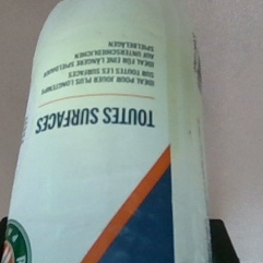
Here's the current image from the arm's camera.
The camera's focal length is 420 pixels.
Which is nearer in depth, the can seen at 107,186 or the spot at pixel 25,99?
That's the can seen at 107,186.
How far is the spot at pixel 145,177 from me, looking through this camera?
The camera is 12.5cm from the spot at pixel 145,177.
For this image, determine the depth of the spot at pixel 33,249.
12.1cm, roughly.
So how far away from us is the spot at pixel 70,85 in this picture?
Its depth is about 14.1cm.
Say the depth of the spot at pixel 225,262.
12.8cm.
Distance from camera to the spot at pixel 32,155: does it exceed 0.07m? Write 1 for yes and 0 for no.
1
